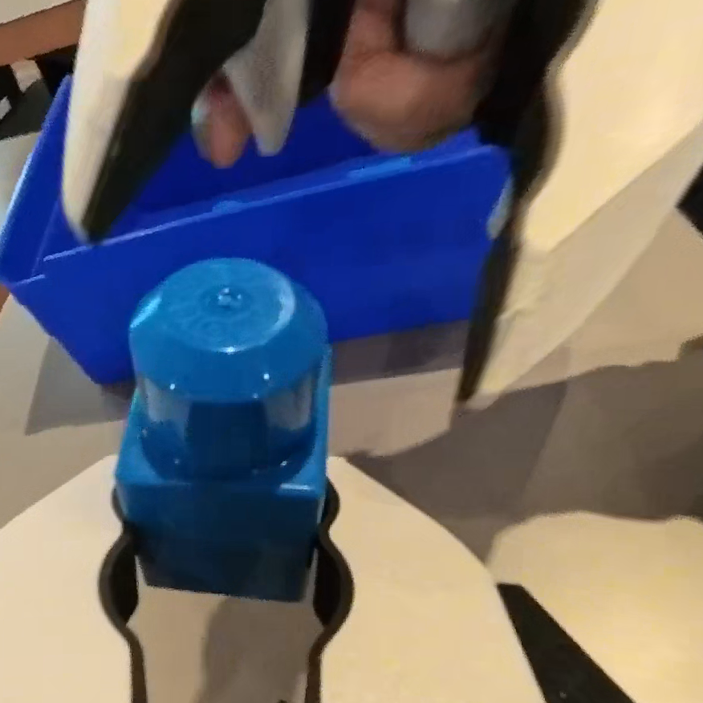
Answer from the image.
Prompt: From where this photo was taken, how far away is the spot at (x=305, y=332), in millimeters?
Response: 88 mm

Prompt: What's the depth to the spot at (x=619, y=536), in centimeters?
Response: 28.6 cm

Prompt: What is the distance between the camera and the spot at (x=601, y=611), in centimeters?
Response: 26.3 cm

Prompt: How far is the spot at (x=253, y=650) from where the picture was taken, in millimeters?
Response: 264 mm

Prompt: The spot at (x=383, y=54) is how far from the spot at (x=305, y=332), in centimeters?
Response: 10.6 cm

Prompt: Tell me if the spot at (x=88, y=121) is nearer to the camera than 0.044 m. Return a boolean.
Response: False

